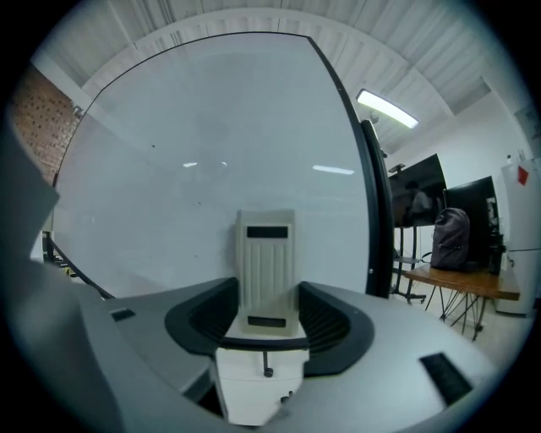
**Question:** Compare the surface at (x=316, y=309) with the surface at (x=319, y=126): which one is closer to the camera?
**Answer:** surface at (x=316, y=309)

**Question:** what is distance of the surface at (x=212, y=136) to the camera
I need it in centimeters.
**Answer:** 14.6

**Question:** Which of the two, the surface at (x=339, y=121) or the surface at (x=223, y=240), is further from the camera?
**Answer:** surface at (x=339, y=121)

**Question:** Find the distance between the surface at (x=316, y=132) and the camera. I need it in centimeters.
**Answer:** 14.5

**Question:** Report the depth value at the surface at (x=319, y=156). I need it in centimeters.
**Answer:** 14.0

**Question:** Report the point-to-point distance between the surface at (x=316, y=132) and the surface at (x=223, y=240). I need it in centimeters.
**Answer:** 17.5

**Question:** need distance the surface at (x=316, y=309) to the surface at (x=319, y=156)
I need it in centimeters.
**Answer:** 15.1

